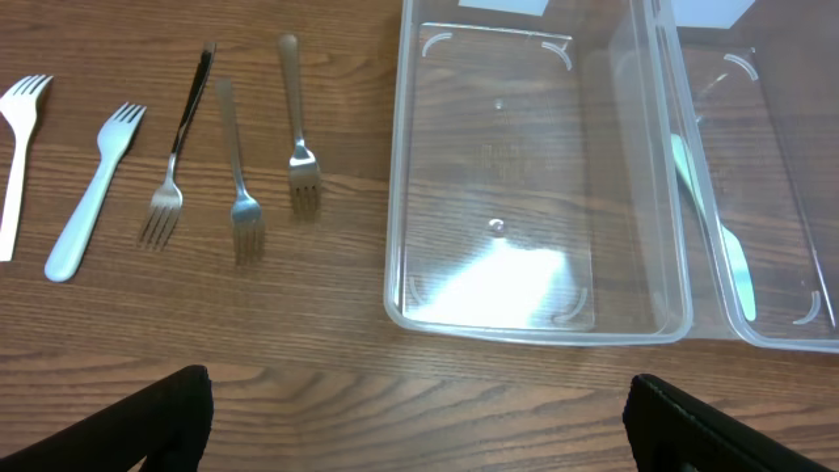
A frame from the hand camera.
Judging by the photo, is the pale fork located at (245, 211) left of the gripper fingertips or right of them?
Left.

Which one, the metal handle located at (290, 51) or the metal fork located at (304, 169), is farther from the gripper's fingertips?
The metal handle.

The metal handle is the goal: which vertical direction on screen gets the pale fork located at (245, 211) there?
Up.

